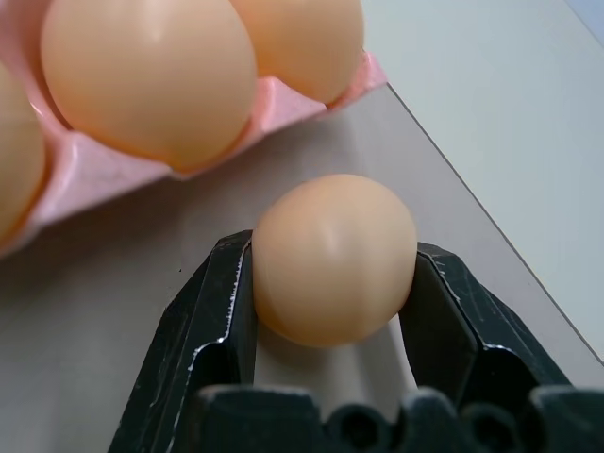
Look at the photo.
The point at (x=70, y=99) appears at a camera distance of 0.065 meters.
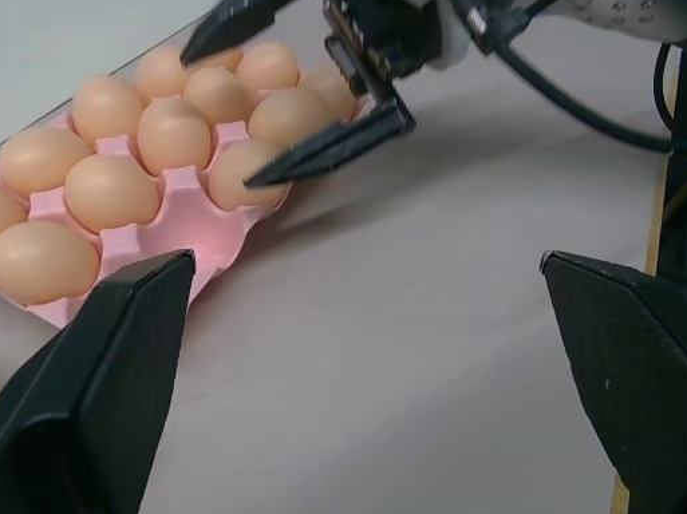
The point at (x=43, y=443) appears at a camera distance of 0.057 meters.
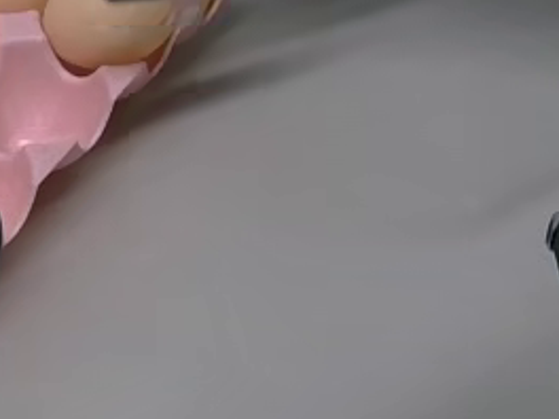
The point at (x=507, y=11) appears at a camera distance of 0.400 meters.
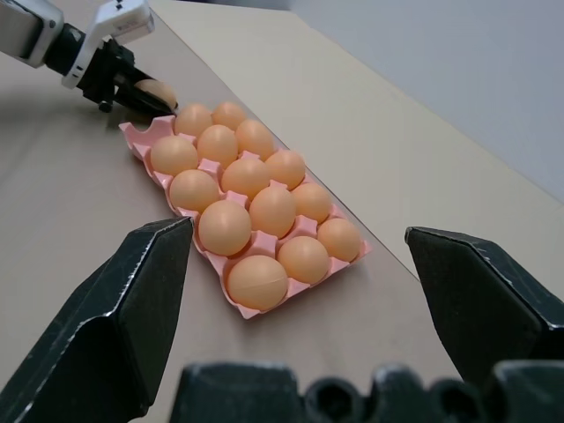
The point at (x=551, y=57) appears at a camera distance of 0.515 meters.
